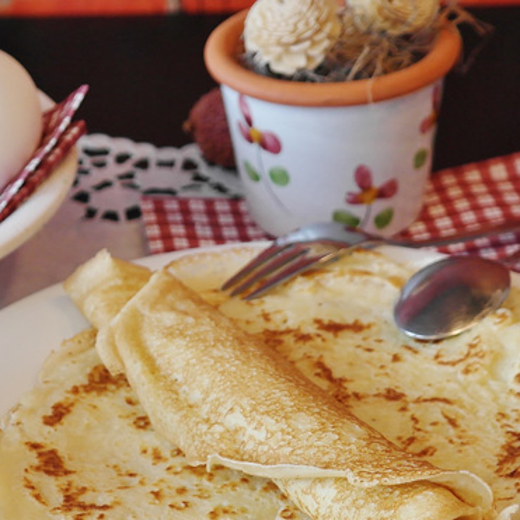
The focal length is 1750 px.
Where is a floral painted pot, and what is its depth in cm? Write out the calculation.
Position in the image: (332, 138)
Edge pixels: (229, 124), (430, 152)
Apparent size = sqrt((430 - 229)^2 + (152 - 124)^2) = 203 px
Physical size ≈ 7.1 cm
Depth = focal length * physical size / apparent size = 1750 * 7.1 / 203 = 61.2 cm
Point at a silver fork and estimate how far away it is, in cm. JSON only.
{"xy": [345, 241], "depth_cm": 60.3}
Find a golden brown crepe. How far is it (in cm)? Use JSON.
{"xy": [300, 487], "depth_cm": 47.7}
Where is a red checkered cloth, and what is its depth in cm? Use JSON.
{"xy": [512, 198], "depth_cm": 65.4}
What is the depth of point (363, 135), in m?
0.60
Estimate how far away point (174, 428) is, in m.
0.51
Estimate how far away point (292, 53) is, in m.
0.59
